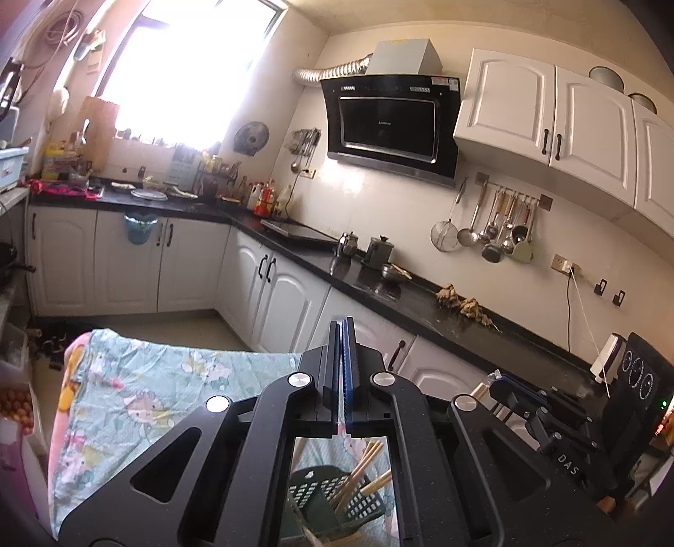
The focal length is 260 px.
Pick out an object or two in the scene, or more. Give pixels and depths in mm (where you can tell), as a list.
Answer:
- green perforated utensil basket [324, 501]
- light blue cartoon cloth [148, 391]: 364 mm

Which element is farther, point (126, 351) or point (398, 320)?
point (398, 320)

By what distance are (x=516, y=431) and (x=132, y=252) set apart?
5.960ft

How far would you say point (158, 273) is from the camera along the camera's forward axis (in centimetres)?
120.9

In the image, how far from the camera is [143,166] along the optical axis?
130.8 cm

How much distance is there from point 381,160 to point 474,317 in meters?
1.00

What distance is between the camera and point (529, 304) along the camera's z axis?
1009 millimetres

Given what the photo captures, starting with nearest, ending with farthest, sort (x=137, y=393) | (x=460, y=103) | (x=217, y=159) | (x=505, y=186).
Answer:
(x=137, y=393), (x=460, y=103), (x=505, y=186), (x=217, y=159)

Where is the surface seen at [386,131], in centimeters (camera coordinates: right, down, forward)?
(27.9, -76.9, 130.5)

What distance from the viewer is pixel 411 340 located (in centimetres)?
82.1

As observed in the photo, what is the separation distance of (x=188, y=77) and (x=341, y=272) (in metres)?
1.81

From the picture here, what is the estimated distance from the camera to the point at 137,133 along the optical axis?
1191 mm

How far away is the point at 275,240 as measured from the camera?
48.32 inches

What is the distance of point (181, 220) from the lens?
1215 millimetres

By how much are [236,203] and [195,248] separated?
502 mm

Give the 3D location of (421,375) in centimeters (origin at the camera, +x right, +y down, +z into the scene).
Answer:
(28.7, 36.3, 79.4)

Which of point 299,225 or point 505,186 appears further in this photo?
point 299,225

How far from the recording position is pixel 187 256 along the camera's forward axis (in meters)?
1.33
